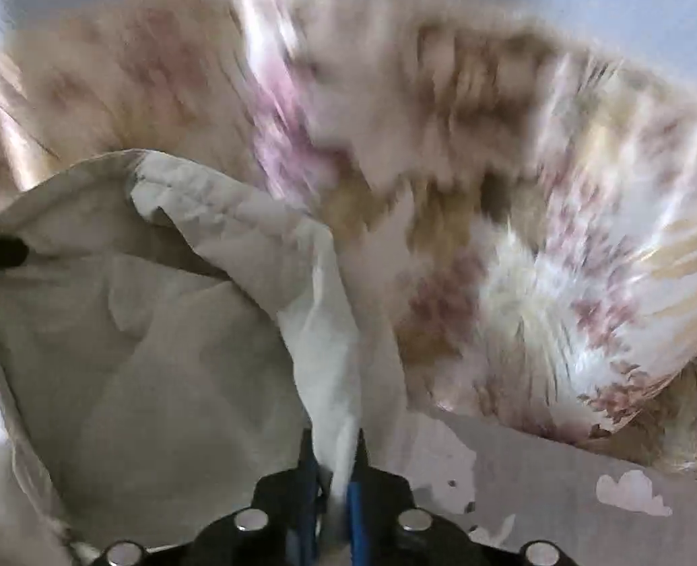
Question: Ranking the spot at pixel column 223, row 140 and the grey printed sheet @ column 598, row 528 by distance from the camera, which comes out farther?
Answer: spot at pixel column 223, row 140

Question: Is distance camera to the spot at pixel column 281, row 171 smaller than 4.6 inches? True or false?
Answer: false

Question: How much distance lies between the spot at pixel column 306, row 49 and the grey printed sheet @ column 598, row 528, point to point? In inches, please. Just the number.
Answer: 13.7

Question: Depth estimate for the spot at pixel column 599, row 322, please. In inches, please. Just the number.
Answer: 9.1

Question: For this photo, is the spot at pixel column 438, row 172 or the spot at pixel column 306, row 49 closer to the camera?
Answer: spot at pixel column 306, row 49

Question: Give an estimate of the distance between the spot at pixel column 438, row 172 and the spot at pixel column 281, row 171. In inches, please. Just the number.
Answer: 4.1

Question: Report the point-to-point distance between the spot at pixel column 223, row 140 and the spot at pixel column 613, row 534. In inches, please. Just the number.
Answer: 17.5

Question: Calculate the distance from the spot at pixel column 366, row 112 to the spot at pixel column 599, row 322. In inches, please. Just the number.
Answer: 7.6

